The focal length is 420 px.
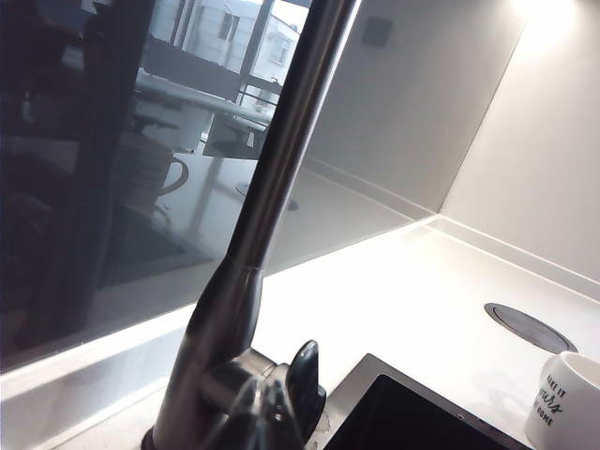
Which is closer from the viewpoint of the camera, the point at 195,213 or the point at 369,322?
the point at 195,213

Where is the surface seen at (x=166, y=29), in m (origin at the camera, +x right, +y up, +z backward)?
(-0.078, 0.108, -0.235)

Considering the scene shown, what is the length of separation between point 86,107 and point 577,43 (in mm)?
1235

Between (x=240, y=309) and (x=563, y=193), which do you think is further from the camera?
(x=563, y=193)

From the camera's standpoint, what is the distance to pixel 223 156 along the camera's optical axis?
0.323 m

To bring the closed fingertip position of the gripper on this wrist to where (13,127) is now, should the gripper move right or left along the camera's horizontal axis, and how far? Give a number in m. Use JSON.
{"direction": "left", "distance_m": 0.122}

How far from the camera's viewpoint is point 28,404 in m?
0.238

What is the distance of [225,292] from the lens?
24.2cm

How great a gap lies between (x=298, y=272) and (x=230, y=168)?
22.9cm

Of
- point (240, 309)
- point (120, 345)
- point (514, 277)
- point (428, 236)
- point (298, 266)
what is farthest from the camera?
point (428, 236)

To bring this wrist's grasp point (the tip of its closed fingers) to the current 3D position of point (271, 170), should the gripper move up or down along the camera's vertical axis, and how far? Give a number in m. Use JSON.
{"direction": "up", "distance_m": 0.068}

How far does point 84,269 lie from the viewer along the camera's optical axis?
25.8cm

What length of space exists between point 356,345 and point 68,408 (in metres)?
0.324

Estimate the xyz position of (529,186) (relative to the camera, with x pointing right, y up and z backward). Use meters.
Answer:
(0.602, 0.109, -1.165)

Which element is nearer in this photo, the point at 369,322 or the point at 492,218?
the point at 369,322

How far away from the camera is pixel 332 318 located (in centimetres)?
55.5

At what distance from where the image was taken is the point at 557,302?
1.001 meters

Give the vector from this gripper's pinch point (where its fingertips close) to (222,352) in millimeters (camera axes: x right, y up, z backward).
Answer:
(-40, -36, -152)

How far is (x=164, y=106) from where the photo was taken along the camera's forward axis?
0.256m

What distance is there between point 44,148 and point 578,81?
1241 mm

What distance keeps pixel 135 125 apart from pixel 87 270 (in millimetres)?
93

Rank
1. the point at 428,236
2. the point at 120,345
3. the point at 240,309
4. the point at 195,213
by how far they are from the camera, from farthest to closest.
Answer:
the point at 428,236
the point at 195,213
the point at 120,345
the point at 240,309

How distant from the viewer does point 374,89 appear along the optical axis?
0.541 m

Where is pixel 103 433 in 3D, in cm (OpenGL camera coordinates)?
(-13.2, -13.4, -27.6)

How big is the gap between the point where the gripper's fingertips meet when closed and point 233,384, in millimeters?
155

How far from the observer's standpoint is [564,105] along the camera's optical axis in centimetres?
110.4

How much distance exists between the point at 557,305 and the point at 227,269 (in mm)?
978
